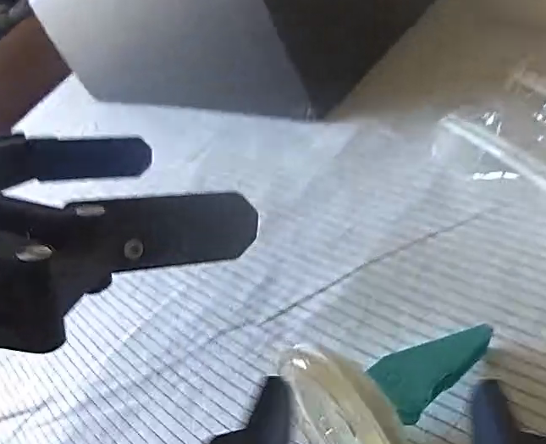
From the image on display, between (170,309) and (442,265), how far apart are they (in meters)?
0.12

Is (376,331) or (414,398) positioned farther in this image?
(376,331)

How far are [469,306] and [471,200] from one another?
50 millimetres

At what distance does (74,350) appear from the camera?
242mm

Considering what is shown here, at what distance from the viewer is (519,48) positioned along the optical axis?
250mm

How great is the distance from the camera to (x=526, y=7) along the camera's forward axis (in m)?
0.24

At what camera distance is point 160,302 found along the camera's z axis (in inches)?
9.28

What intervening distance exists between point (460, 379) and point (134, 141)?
0.552ft

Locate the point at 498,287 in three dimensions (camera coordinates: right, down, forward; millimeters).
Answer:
(76, 22, 165)

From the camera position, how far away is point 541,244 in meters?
0.17

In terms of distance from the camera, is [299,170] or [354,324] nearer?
[354,324]

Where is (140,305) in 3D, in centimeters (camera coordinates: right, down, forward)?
(-6.4, 3.8, 24.1)

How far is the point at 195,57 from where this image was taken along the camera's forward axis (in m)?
0.29

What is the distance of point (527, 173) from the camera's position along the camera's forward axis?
192 millimetres

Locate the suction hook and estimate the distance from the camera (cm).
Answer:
(384, 418), 11.6 cm

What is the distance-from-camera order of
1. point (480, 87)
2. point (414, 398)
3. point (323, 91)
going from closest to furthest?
point (414, 398) < point (480, 87) < point (323, 91)

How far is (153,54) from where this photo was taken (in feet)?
1.05

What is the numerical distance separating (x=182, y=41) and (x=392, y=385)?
0.23 metres
